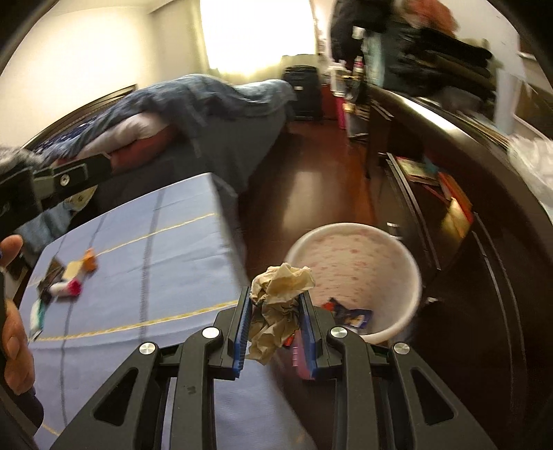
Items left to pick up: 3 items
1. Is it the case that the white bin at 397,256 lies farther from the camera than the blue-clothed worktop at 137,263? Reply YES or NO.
YES
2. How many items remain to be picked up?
3 items
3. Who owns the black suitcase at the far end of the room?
The photo cannot show who owns the suitcase.
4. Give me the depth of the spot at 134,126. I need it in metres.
About 0.431 m
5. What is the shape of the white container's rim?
Round
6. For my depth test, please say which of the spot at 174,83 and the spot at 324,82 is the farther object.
The spot at 324,82
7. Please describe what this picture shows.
A gripper holds a crumpled, patterned item above the floor of a room, between a table with a blue striped covering and dark wooden furniture, with a round white container on the floor and a bed in the background.
